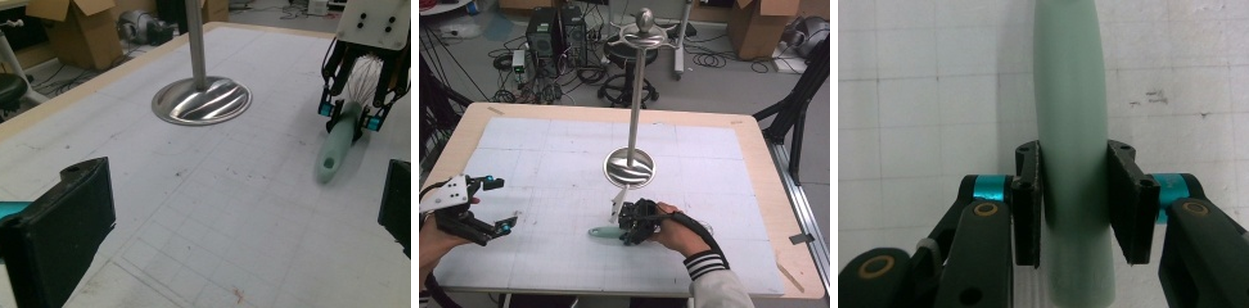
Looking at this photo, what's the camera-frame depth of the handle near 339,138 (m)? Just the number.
0.284
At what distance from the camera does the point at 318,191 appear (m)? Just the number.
0.260
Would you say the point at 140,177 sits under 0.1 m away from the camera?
no
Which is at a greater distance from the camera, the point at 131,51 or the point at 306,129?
point at 131,51
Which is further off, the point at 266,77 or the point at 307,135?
point at 266,77
